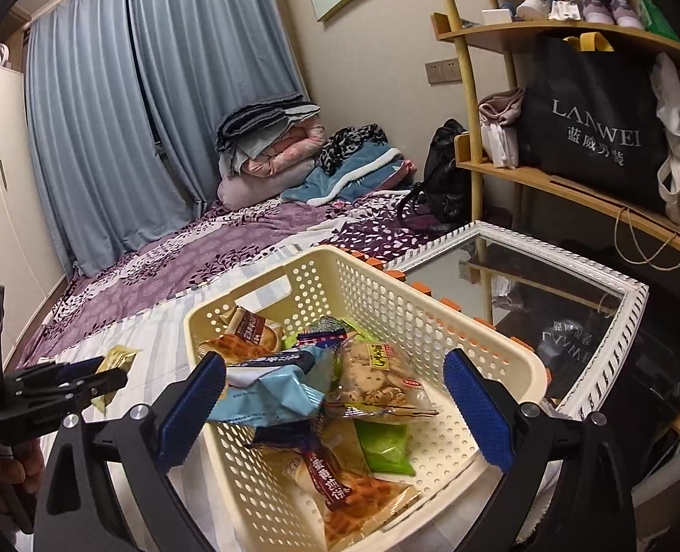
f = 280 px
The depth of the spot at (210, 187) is 60 inches.
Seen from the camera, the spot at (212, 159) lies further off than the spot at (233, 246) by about 19 inches.
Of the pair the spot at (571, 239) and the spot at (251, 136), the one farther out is the spot at (251, 136).
